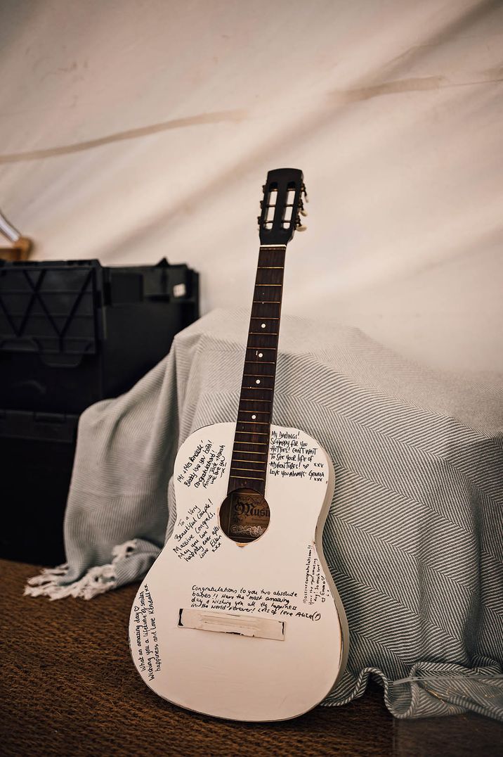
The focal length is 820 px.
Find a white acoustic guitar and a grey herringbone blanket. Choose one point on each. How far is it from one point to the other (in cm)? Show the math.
White acoustic guitar: at (246, 539), depth ≈ 144.8 cm
Grey herringbone blanket: at (375, 511), depth ≈ 153.7 cm
Gap across the image ≈ 24.3 cm
Depth gap = 153.7 - 144.8 = 8.9 cm
Total distance = sqrt(gap across the image^2 + depth gap^2) = sqrt(24.3^2 + 8.9^2) = 25.9 cm
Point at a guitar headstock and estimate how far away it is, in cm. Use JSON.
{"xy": [282, 206], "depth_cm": 162.6}
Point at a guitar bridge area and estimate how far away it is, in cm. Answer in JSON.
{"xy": [232, 624], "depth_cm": 139.3}
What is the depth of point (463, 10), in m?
1.870
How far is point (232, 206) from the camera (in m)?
2.183
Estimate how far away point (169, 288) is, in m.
2.098
